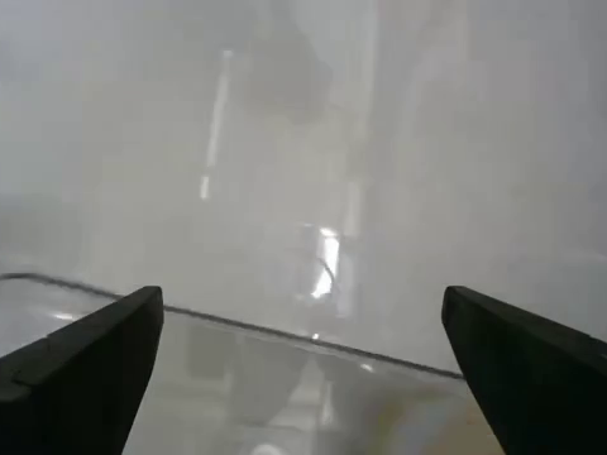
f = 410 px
(1) How far are the point at (503, 51) and the point at (259, 135) from each other? Use millimetres. Use a full sentence.
Solution: The distance of the point at (503, 51) from the point at (259, 135) is about 188 millimetres.
(2) For the point at (503, 51) and the point at (292, 434), how much farther from the camera is the first? Use millimetres. Use a full sentence.
Solution: The point at (503, 51) is more remote from the camera than the point at (292, 434) by 66 millimetres.
(3) Along the viewing direction, how far away is the point at (38, 238)? Use millimetres. Use a full sentence.
Solution: The z-distance from the camera to the point at (38, 238) is 247 millimetres.
(4) Give me the range from the camera to the point at (172, 42). Use millimetres. Use a full sentence.
Solution: The photo places the point at (172, 42) at a depth of 283 millimetres.
(5) Estimate the distance between the camera and the point at (259, 135). Use millimetres. Use a full sentence.
Solution: The point at (259, 135) lies at roughly 276 millimetres from the camera.
(6) Camera distance of the point at (393, 243)? Use millimetres. Use a full sentence.
Solution: Along the camera's viewing axis, the point at (393, 243) is 272 millimetres out.
